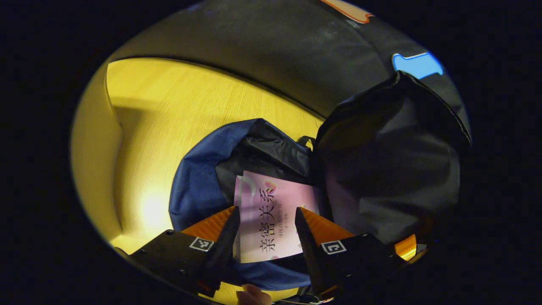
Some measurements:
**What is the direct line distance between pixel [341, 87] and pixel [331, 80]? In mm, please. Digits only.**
40

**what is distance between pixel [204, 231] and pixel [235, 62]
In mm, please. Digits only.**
309

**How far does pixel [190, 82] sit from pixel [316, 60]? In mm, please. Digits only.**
249

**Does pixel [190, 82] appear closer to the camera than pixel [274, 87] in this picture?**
Yep

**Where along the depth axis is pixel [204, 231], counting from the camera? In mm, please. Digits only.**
83

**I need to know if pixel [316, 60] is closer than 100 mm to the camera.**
Nope

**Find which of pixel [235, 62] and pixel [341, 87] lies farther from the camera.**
pixel [341, 87]

